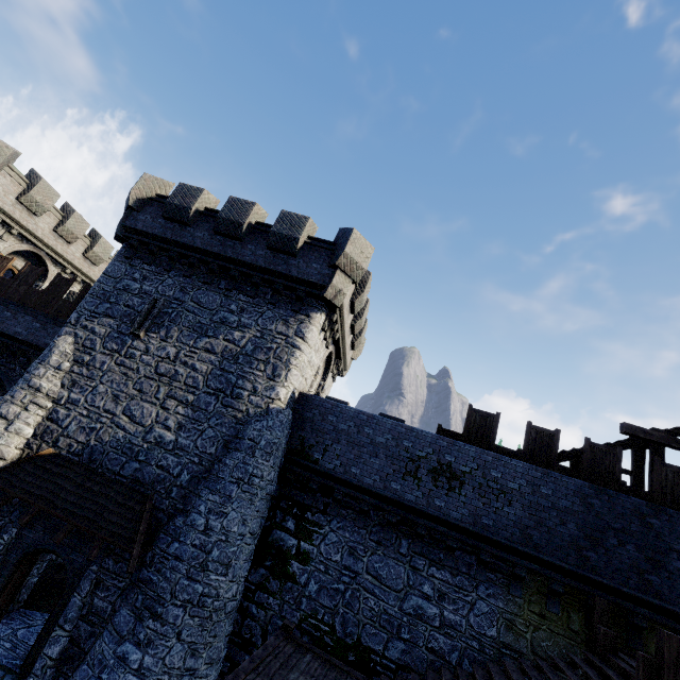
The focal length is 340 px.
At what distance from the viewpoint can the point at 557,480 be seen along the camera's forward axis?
1090 centimetres

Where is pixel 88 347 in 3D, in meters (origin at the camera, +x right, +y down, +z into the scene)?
(-9.91, 0.31, 13.41)

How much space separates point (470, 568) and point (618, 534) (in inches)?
174

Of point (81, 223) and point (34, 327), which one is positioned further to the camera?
point (81, 223)

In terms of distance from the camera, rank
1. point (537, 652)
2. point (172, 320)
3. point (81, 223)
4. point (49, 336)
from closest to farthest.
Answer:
point (537, 652)
point (172, 320)
point (49, 336)
point (81, 223)

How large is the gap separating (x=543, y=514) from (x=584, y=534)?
45.0 inches

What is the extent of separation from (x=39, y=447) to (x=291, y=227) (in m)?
12.2

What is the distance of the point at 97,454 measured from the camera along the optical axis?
38.8 feet

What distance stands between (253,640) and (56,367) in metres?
12.0

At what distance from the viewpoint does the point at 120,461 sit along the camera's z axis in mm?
11703

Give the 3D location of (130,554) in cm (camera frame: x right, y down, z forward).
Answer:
(-656, 669, 1062)

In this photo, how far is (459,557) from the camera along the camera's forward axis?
432 inches

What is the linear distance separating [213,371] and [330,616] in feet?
30.0

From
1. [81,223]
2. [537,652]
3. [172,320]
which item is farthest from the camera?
[81,223]

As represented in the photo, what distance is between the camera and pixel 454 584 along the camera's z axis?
35.0 ft

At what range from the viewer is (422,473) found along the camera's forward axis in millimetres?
11781

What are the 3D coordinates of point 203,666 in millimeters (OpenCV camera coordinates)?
(-3774, 9031, 9398)

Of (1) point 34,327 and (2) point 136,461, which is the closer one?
(2) point 136,461

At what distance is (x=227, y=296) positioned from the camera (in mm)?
14070

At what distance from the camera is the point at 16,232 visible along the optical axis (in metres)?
19.8

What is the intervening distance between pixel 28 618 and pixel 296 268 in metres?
15.6

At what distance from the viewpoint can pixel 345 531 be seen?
11922mm
